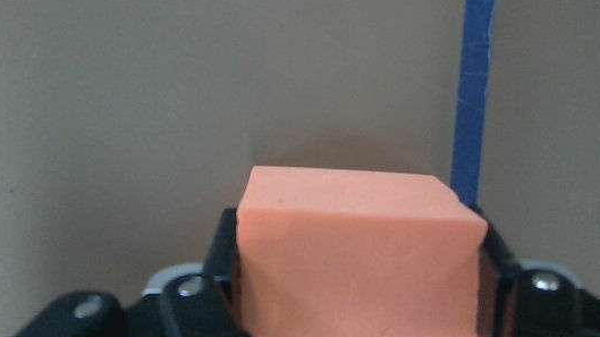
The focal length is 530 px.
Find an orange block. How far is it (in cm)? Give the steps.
Pixel: (361, 258)
Edge pixels: (241, 273), (477, 282)
Apparent span = √((477 - 241)² + (282 - 273)²) = 236 px
Real span ≈ 5.6 cm
Distance = focal length · real span / apparent span = 530 · 5.6 / 236 = 12.6 cm
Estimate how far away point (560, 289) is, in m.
0.105
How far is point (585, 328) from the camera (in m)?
0.101
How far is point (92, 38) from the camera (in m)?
0.179
